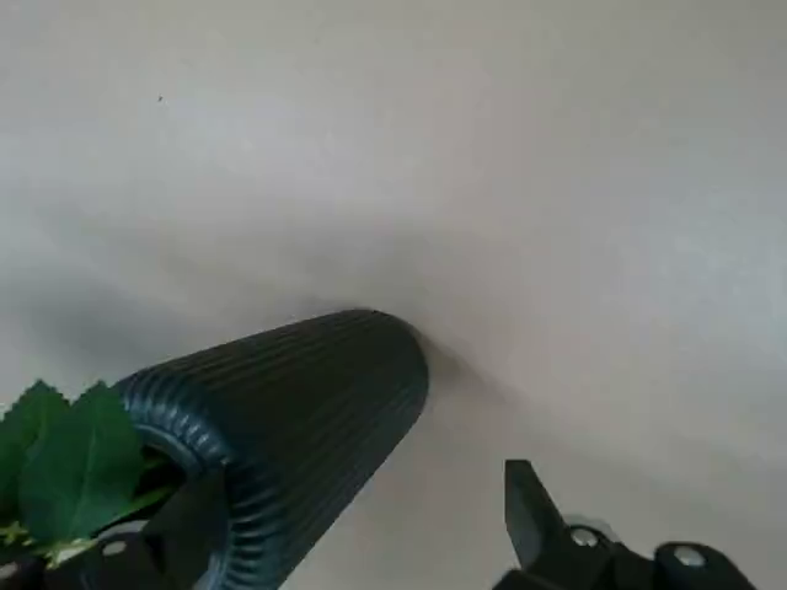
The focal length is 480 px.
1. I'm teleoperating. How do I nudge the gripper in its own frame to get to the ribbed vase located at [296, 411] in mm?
Should be 28 mm left, 9 mm up and 24 mm forward.
